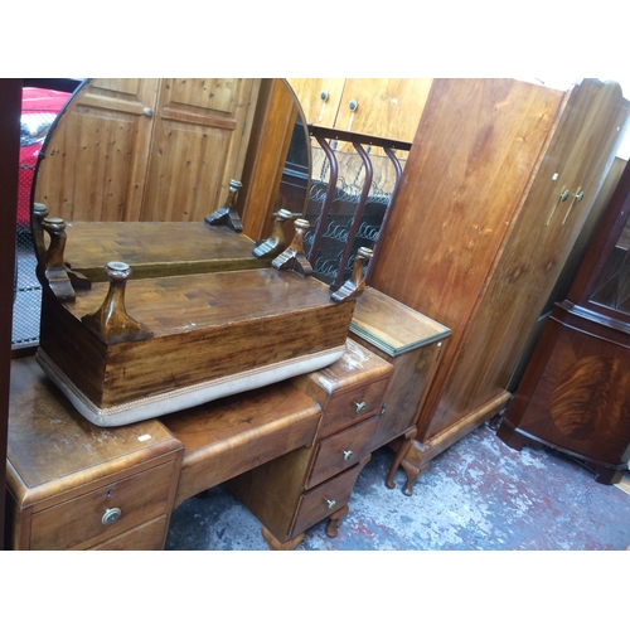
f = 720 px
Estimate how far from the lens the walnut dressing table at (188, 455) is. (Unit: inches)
72.7
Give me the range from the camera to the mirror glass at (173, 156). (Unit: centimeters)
192.6
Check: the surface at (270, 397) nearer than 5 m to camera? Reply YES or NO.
YES.
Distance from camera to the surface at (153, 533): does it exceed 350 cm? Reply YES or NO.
NO.
